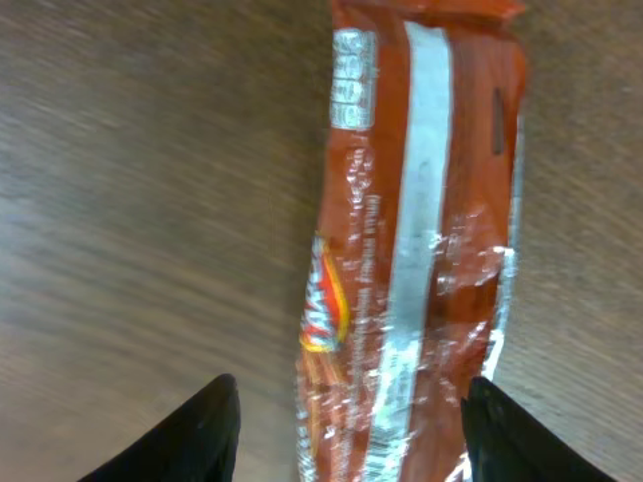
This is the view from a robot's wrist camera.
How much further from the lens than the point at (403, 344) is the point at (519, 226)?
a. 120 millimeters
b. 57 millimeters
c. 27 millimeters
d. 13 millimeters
c
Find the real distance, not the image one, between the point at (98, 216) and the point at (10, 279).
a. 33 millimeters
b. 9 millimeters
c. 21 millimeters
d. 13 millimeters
a
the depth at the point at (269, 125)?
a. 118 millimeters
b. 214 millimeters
a
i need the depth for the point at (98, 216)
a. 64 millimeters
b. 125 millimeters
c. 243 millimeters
b
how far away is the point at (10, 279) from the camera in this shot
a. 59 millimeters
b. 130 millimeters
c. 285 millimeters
b
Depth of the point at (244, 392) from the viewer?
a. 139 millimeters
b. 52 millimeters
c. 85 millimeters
a
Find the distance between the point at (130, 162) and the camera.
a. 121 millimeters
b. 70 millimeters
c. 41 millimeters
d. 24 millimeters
a
